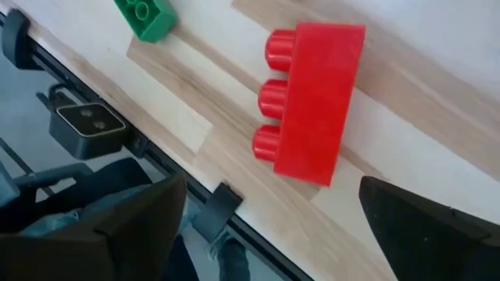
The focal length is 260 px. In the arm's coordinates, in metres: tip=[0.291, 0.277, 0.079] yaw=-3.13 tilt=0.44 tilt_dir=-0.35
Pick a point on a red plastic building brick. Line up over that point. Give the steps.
Red plastic building brick: at (313, 51)
Where the gripper would land: (303, 153)
Error right in the picture ≈ 0.004 m
Error up in the picture ≈ 0.061 m
Picture right, in the arm's axes = (cos(yaw), sin(yaw)) = (cos(-3.13), sin(-3.13)) = (-1.000, -0.012)
Picture up, in the arm's axes = (-sin(yaw), cos(yaw)) = (0.012, -1.000)
Move = error right * picture right + error up * picture up = 0.004 * (-1.000, -0.012) + 0.061 * (0.012, -1.000) = (-0.003, -0.061) m
Target = tip + move = (0.291, 0.277) + (-0.003, -0.061) = (0.288, 0.216) m
Length of the move = sqrt((-0.003)^2 + (-0.061)^2) = 0.061 m
Lined up before moving (within 0.02 m)? 0.061 >= 0.02, so no
